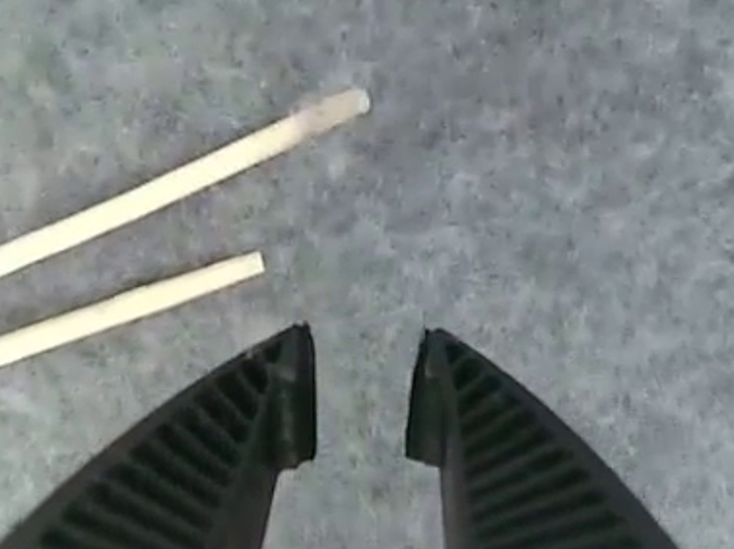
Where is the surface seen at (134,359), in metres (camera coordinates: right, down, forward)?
(-0.049, 0.018, 0.187)

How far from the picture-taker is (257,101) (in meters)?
0.174

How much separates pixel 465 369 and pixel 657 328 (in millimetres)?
76

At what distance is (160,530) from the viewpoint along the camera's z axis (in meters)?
0.092

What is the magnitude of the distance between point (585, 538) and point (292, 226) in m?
0.102

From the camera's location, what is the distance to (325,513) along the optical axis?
7.59 inches

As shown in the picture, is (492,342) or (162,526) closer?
(162,526)

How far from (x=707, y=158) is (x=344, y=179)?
73 millimetres

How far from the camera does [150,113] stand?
6.89 inches

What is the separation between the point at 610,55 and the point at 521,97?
19 mm

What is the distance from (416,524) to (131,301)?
7.7cm

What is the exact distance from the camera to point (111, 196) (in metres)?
0.179

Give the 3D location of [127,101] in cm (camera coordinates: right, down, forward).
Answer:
(-4.8, -3.5, 17.5)

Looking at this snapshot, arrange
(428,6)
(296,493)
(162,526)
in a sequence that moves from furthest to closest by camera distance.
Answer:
(296,493), (428,6), (162,526)

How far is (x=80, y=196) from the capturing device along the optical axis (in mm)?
180

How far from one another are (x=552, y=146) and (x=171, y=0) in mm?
81

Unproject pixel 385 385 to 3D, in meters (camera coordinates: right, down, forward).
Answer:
(0.004, 0.023, 0.186)

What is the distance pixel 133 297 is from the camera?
0.594ft

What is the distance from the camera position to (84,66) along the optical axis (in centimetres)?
17.3

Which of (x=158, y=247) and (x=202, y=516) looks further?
(x=158, y=247)

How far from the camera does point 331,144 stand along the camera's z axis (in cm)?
17.5

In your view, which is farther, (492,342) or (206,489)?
(492,342)

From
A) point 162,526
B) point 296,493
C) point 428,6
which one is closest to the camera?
point 162,526
